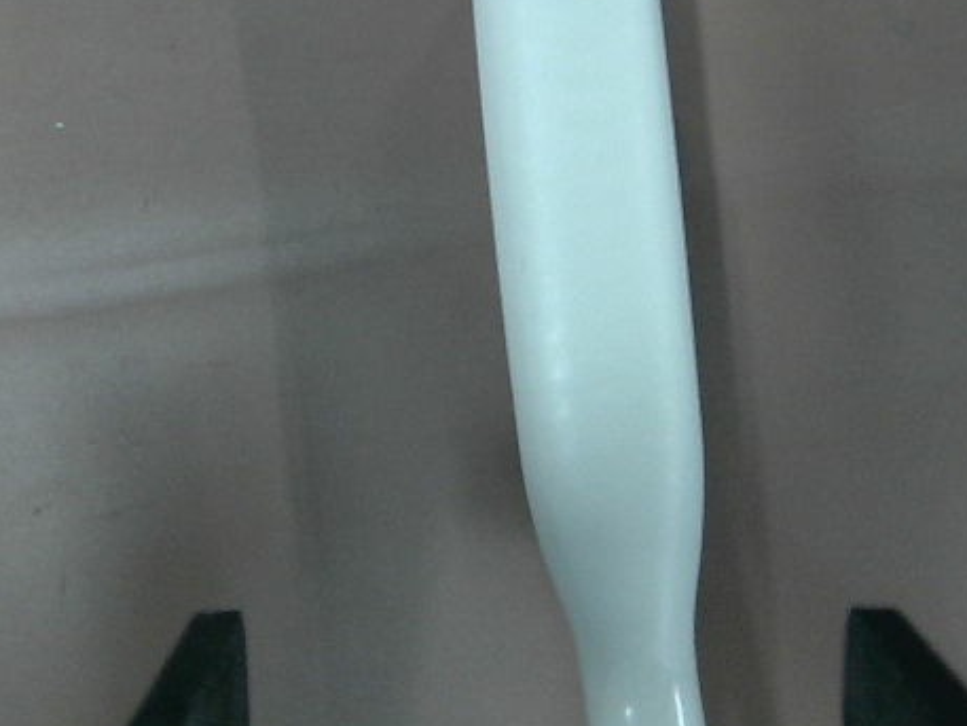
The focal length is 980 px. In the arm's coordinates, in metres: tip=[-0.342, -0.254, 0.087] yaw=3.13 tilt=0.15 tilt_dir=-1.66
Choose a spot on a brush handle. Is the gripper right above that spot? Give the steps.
Brush handle: pixel (587, 299)
Where the gripper would land: (535, 561)
Error right in the image ≈ 0.011 m
Error up in the image ≈ 0.055 m
Image right, in the arm's axes = (cos(yaw), sin(yaw)) = (cos(3.13), sin(3.13)) = (-1.000, 0.012)
Image up, in the arm's axes = (-sin(yaw), cos(yaw)) = (-0.012, -1.000)
Move = error right × image right + error up × image up = 0.011 × (-1.000, 0.012) + 0.055 × (-0.012, -1.000) = (-0.012, -0.055) m
New position = tip + move = (-0.342, -0.254) + (-0.012, -0.055) = (-0.354, -0.309) m
Distance to move = √((-0.012)² + (-0.055)²) = 0.056 m
Lined up (within 0.02 m)? 0.056 ≥ 0.02, so no
